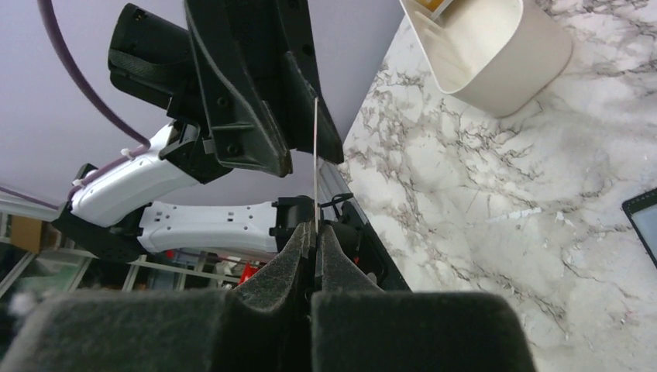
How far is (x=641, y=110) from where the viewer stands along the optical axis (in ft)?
0.82

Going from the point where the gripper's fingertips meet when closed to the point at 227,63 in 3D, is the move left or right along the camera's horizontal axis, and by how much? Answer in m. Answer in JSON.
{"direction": "left", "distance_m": 0.051}

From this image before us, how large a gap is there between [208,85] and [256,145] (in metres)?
0.05

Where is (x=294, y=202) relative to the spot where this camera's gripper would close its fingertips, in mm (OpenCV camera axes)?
(-49, 3, 352)

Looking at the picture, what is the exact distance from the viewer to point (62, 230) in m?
0.41

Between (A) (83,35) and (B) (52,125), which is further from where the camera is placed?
(B) (52,125)

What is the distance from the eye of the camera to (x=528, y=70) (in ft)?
1.01

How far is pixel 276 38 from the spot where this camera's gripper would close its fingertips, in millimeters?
136

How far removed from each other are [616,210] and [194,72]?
345 millimetres

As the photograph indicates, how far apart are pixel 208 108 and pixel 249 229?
0.943 feet

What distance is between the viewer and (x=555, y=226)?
0.931 feet

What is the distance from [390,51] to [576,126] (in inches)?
16.86

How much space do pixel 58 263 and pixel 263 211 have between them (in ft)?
8.41

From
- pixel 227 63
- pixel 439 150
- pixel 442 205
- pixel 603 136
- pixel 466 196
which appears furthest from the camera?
pixel 439 150

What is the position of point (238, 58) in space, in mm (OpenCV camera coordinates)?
(-51, -72, 186)

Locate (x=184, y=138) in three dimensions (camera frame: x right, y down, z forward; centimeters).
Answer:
(-14.6, -5.0, 33.7)

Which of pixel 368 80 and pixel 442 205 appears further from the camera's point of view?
pixel 368 80

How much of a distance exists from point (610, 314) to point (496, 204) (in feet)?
0.44

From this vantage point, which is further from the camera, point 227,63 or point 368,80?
point 368,80

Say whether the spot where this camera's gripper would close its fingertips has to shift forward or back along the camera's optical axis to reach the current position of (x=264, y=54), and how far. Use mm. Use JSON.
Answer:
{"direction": "forward", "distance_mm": 65}

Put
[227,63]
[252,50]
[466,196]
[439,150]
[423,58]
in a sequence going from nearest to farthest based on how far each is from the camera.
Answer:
[227,63] → [252,50] → [466,196] → [439,150] → [423,58]

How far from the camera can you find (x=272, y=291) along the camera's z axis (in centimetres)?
7.6

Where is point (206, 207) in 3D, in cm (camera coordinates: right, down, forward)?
(-18.1, 2.8, 49.0)

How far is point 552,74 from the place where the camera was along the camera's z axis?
31.5cm

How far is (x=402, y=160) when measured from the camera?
0.52m

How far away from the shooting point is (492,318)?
32 millimetres

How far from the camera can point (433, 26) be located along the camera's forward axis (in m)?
0.47
